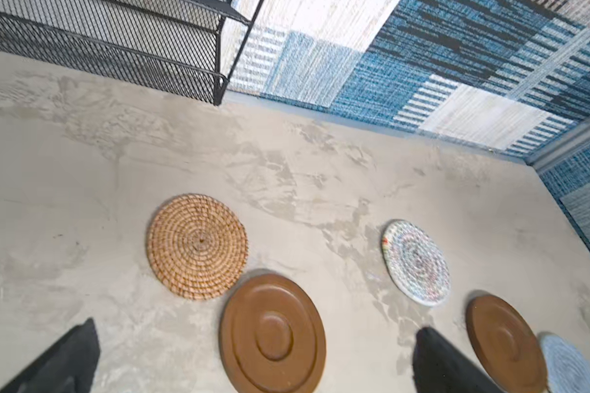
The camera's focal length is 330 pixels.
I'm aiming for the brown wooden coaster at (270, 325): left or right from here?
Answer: Right
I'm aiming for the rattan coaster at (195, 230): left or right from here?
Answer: Left
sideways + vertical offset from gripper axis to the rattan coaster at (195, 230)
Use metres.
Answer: Left 0.059 m, down 0.135 m
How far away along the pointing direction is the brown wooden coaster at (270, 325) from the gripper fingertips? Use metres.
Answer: 0.158 m
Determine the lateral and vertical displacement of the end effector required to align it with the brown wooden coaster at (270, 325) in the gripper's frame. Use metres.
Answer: Right 0.019 m, down 0.195 m
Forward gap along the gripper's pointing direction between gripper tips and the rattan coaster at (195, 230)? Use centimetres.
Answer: 22.2 cm
